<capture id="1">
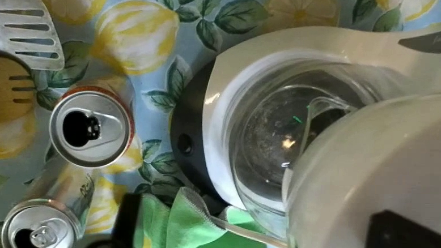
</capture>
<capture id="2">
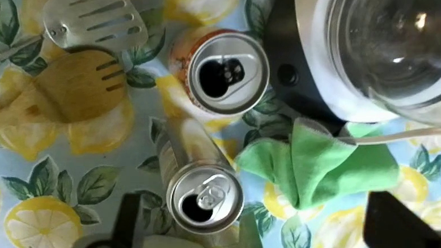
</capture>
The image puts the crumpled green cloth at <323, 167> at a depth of 41.0 cm.
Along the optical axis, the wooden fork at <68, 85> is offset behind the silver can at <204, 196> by 10.4 cm.
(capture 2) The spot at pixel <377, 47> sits 35.3 cm from the camera.
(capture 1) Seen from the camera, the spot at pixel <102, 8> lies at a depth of 40.0 cm.
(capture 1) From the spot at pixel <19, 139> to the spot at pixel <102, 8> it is 15.8 cm.
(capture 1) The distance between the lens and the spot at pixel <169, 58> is 41.8 cm.
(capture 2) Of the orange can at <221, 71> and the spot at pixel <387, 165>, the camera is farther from the spot at pixel <387, 165>.
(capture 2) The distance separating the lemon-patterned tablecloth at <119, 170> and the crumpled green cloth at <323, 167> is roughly 20.7 cm.
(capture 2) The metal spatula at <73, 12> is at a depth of 37.0 cm.
